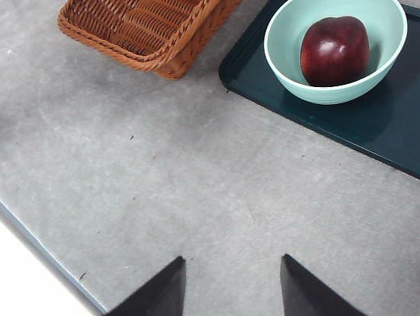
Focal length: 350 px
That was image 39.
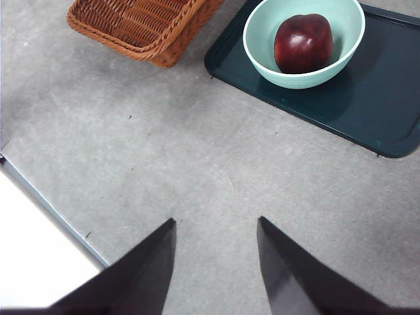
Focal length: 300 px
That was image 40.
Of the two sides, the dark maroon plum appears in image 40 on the right.
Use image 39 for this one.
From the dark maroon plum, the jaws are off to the left as seen in the photo.
